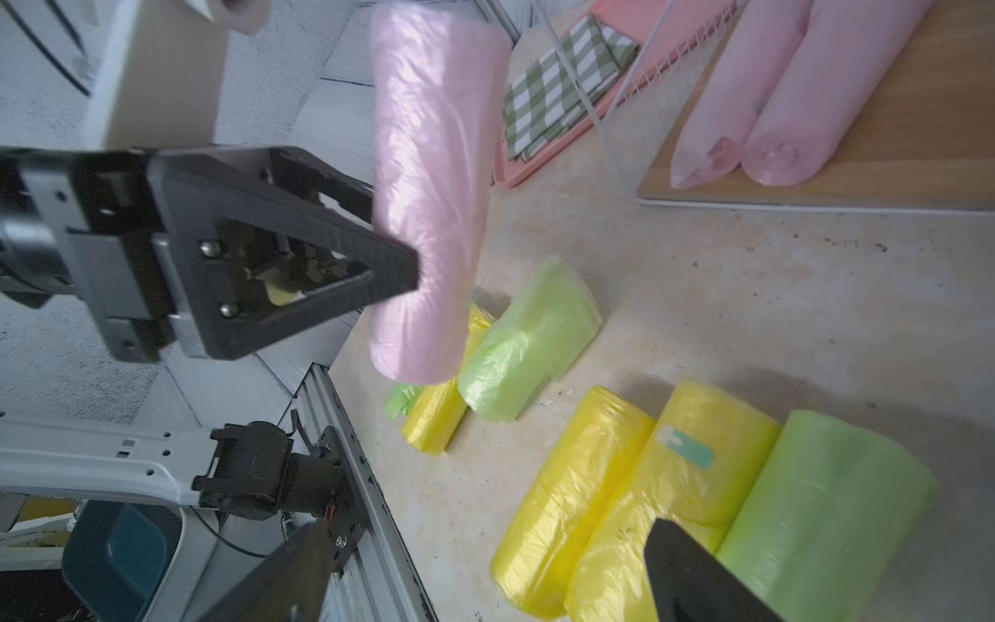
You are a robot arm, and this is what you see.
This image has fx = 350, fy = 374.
To decrease the gap between the separate pink roll at (440, 55) and the yellow roll at (706, 450) by moving only the separate pink roll at (440, 55), do I sweep it right or left in the image? Answer in JSON.
=> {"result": "right"}
Which has less clearance from the photo's top edge, the yellow roll at (706, 450) or the separate pink roll at (440, 55)? Answer in JSON.
=> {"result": "the separate pink roll"}
Would the separate pink roll at (440, 55) need a longer hook than the yellow roll at (706, 450) to pull it in to the camera? Answer in JSON.
=> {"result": "no"}
Discarding the one that sits higher in the picture, which of the green roll at (841, 493) or the separate pink roll at (440, 55) is kept? Answer in JSON.
=> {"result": "the green roll"}
An arrow in the image starts at the green roll at (841, 493) and ends at the separate pink roll at (440, 55). Ignoring vertical movement, which way does it point, left or right? Answer in JSON.
=> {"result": "left"}
Flicking between left and right images of a stereo camera here, which would appear to jump more: the separate pink roll at (440, 55) or the yellow roll at (706, 450)? Answer in JSON.
=> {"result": "the separate pink roll"}
